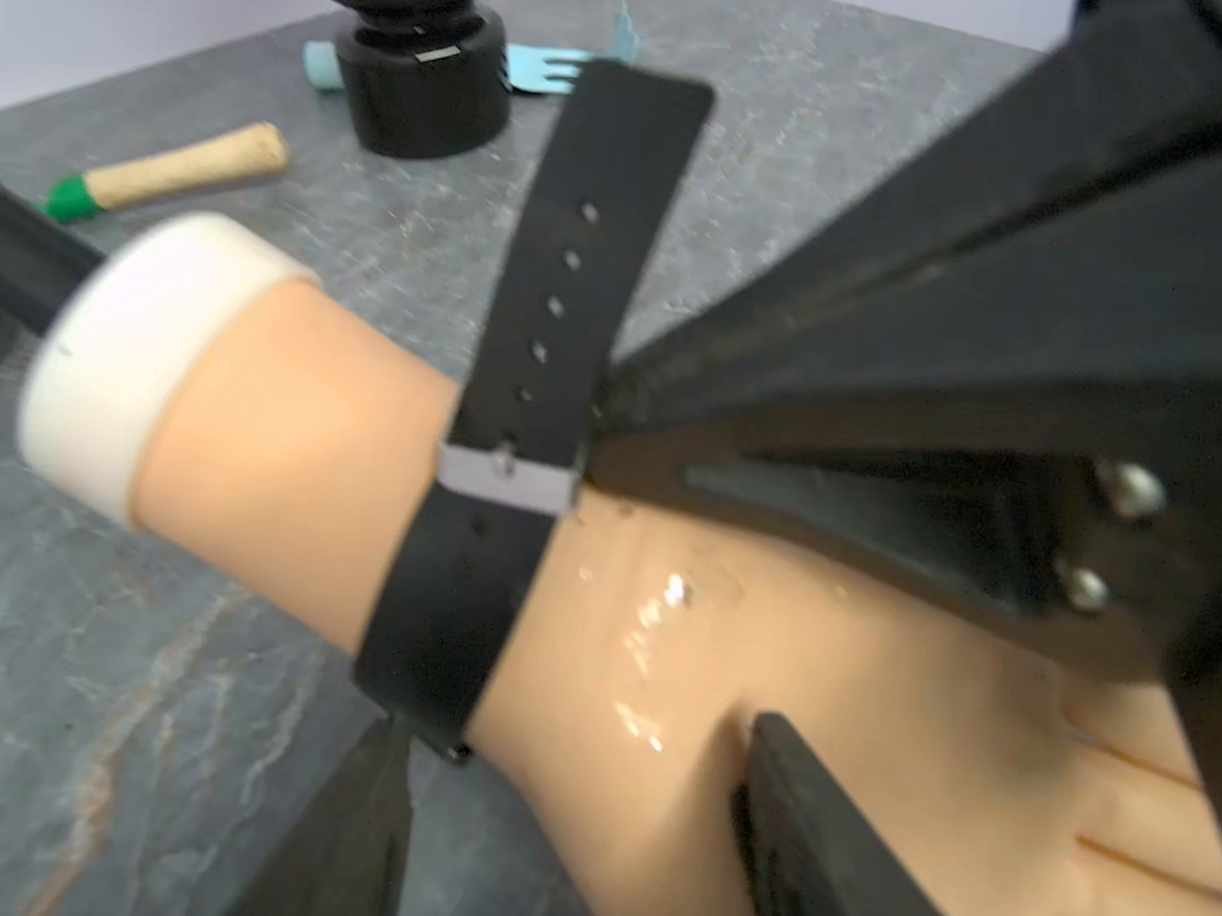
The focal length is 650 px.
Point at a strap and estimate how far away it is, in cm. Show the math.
Position in the image: (629, 125)
Opposite edges: (410, 726), (651, 73)
Apparent size = sqrt((651 - 410)**2 + (726 - 73)**2) = 696 px
Real size ~ 8.9 cm
Distance from the camera = focal length * real size / apparent size = 650 * 8.9 / 696 = 8.3 cm
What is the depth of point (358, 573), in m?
0.09
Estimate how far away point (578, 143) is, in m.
0.09
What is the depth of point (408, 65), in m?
0.32
